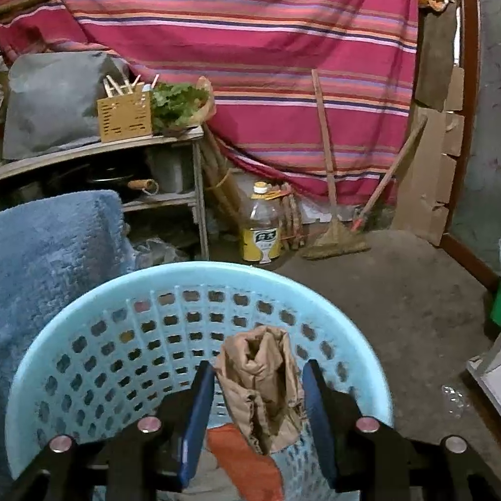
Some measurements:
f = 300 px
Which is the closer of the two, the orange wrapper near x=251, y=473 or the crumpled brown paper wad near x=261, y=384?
the crumpled brown paper wad

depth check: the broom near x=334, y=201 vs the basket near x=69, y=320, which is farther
the broom

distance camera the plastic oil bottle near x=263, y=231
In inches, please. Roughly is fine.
42 in

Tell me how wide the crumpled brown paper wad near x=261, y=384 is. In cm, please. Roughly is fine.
3 cm

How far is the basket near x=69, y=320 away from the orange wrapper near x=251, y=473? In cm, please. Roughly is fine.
26 cm

